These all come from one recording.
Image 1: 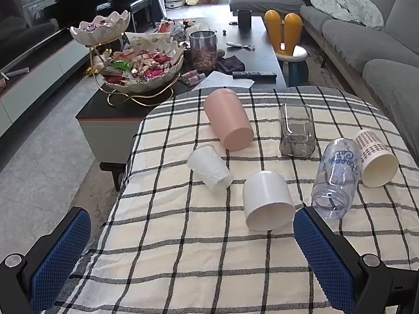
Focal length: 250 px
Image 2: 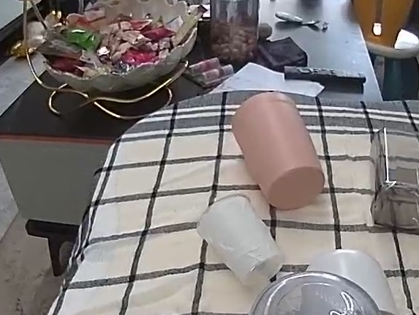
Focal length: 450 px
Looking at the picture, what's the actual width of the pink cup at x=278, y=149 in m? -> My estimate is 0.068 meters.
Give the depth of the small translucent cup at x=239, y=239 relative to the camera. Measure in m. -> 0.351 meters, roughly.
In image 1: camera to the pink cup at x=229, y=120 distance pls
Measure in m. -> Its depth is about 0.419 meters.
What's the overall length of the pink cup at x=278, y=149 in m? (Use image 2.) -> It's 0.123 meters long.
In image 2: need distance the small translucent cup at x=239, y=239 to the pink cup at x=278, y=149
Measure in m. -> They're about 0.103 meters apart.
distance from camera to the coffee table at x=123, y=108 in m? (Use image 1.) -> Maybe 0.762 meters.
